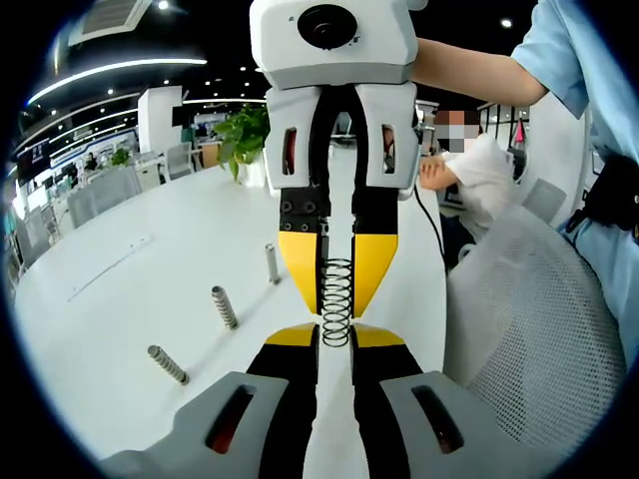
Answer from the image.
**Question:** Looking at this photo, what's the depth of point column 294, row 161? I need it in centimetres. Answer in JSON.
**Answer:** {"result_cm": 10.5}

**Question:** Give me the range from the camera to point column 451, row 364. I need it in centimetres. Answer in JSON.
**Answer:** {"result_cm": 17.9}

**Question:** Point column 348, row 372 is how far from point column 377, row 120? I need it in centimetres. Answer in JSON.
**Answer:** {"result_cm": 20.6}

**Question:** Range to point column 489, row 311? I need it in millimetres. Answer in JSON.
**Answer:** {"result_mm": 175}

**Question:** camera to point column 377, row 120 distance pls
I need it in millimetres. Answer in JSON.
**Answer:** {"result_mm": 92}

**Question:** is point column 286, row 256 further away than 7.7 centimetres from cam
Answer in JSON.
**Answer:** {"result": true}

